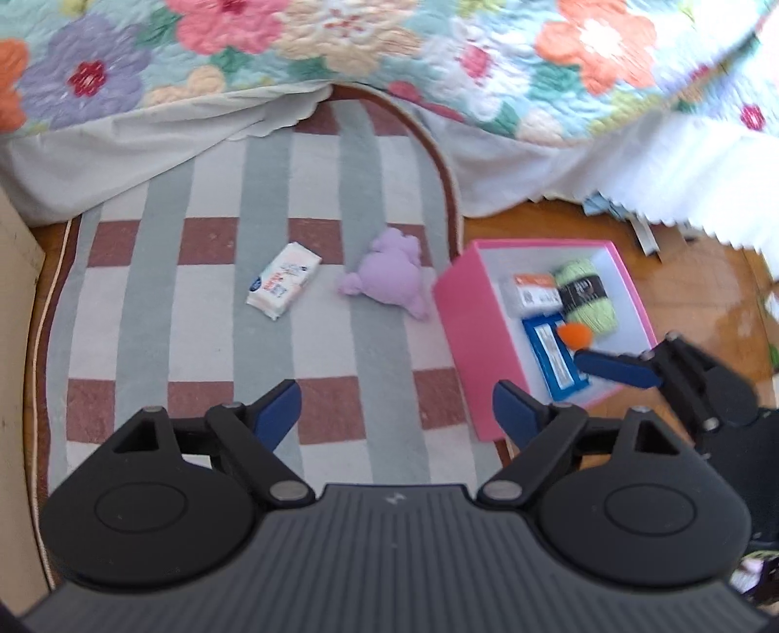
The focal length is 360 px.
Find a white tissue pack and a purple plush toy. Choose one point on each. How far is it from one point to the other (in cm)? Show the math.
White tissue pack: at (284, 280), depth ≈ 38.0 cm
Purple plush toy: at (392, 274), depth ≈ 41.0 cm
Difference in the image plane ≈ 11.7 cm
Depth difference = 41.0 − 38.0 = 3.0 cm
Straight-line distance = √(difference in the image plane² + depth difference²) = √(11.7² + 3.0²) = 12.1 cm
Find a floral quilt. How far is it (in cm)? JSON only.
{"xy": [340, 44], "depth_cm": 31.4}
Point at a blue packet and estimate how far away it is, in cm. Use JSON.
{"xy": [555, 360], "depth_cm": 45.1}
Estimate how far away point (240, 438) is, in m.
0.077
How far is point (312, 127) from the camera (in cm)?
47.0
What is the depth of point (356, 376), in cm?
38.3
